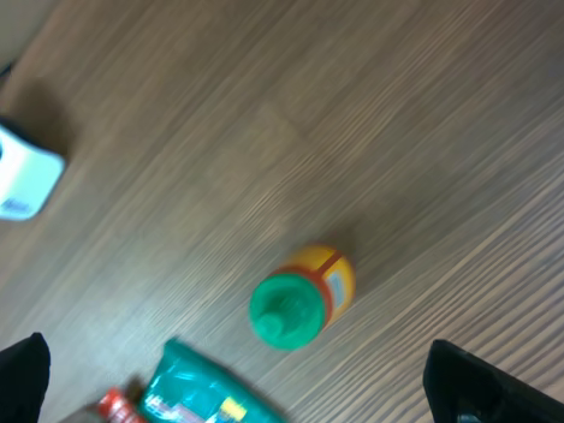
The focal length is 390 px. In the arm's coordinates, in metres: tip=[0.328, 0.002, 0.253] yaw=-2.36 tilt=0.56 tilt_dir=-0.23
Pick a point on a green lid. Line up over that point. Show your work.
Green lid: pixel (286, 301)
Spot straight below the gripper: (315, 283)
Error right in the picture ≈ -0.016 m
Error up in the picture ≈ -0.010 m
Picture right, in the arm's axes = (cos(yaw), sin(yaw)) = (cos(-2.36), sin(-2.36)) = (-0.710, -0.704)
Picture up, in the arm's axes = (-sin(yaw), cos(yaw)) = (0.704, -0.710)
Move = error right · picture right + error up · picture up = -0.016 · (-0.710, -0.704) + (-0.010) · (0.704, -0.710) = (0.004, 0.018) m
Target = tip + move = (0.328, 0.002) + (0.004, 0.018) = (0.332, 0.020) m
Length of the move = √(0.004² + 0.018²) = 0.018 m
Lined up before the move (within 0.02 m)? 0.018 < 0.02, so yes
